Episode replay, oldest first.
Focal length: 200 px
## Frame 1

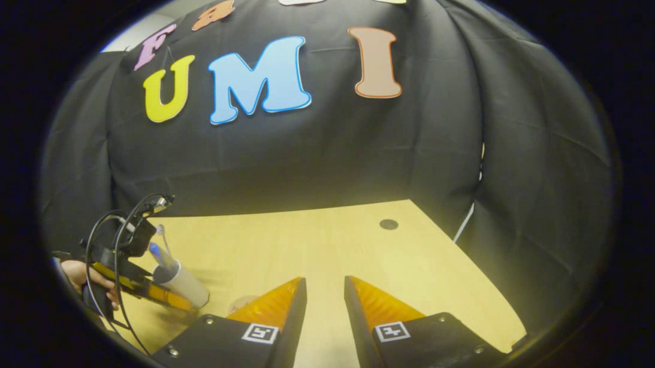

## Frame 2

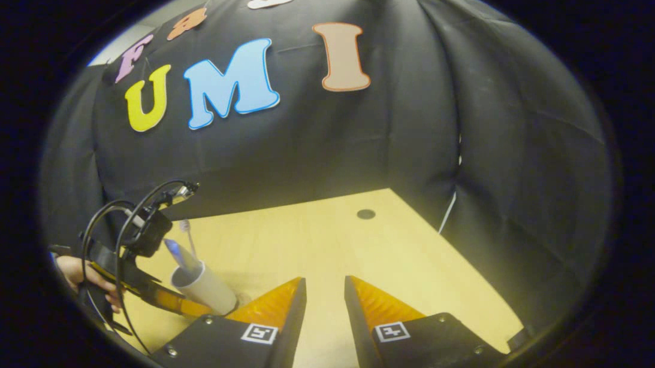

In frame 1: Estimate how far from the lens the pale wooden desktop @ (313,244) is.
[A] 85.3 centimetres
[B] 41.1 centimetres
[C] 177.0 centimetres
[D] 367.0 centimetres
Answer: [B] 41.1 centimetres
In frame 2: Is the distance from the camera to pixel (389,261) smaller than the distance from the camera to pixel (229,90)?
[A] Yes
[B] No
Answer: [A] Yes
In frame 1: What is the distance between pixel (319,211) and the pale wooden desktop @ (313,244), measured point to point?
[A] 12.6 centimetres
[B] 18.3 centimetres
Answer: [B] 18.3 centimetres
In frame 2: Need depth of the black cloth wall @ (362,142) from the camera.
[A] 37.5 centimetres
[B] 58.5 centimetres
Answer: [B] 58.5 centimetres
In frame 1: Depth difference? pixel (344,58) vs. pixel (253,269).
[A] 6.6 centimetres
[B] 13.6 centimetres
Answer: [B] 13.6 centimetres
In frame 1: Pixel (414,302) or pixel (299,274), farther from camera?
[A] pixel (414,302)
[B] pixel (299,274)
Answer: [B] pixel (299,274)
